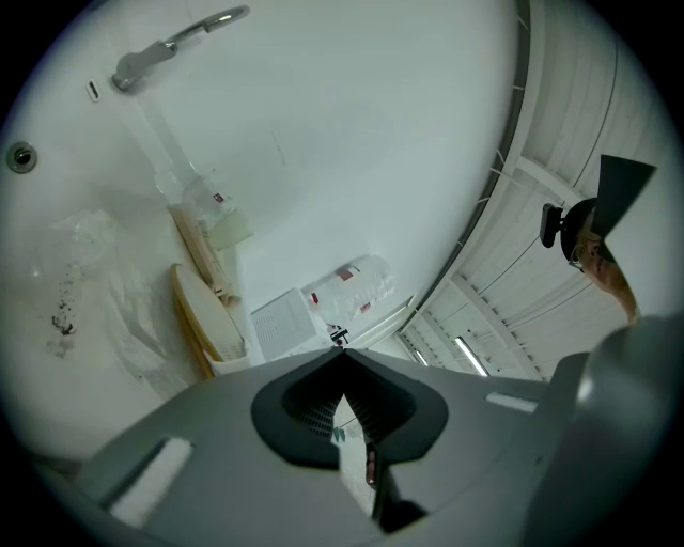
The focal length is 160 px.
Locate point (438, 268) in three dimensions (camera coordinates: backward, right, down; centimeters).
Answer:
(-208.1, 138.5, -1.8)

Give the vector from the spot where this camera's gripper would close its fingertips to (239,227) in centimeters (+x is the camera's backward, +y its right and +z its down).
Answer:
(-23.5, -25.2, -15.7)

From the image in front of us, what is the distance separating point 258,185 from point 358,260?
0.623 metres

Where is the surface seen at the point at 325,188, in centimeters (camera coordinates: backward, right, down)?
(-50.7, -5.3, -27.5)

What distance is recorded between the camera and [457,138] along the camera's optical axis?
23.08 inches

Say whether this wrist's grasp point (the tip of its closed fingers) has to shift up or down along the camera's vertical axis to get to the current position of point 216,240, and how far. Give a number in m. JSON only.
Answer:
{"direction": "up", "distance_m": 0.124}

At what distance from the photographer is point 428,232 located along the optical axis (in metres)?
1.116

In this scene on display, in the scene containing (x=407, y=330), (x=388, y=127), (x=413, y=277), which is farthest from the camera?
(x=407, y=330)

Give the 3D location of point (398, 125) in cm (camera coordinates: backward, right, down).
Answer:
(-43.8, 20.2, -51.3)

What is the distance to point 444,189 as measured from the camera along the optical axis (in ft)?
2.774

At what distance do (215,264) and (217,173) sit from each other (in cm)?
25.0

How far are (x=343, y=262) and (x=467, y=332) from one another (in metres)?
2.922

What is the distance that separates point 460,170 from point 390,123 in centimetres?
70.0

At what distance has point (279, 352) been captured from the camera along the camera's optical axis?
63.8 centimetres

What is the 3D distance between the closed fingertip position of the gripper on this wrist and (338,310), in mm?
682

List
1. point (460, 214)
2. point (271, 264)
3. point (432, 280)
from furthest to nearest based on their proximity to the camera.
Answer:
point (432, 280) > point (460, 214) > point (271, 264)

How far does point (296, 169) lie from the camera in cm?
41.4

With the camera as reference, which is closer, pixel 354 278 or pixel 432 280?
pixel 354 278

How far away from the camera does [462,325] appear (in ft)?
7.877

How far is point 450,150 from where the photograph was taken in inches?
24.76

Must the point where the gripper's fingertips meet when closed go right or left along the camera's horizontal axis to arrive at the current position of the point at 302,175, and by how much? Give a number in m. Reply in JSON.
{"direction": "left", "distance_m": 0.123}

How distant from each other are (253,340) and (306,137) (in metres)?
0.505

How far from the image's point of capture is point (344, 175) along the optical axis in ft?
1.654

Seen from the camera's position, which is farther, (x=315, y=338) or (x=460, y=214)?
(x=460, y=214)

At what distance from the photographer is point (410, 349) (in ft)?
12.287

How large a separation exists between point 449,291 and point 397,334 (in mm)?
2201

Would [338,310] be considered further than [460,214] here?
No
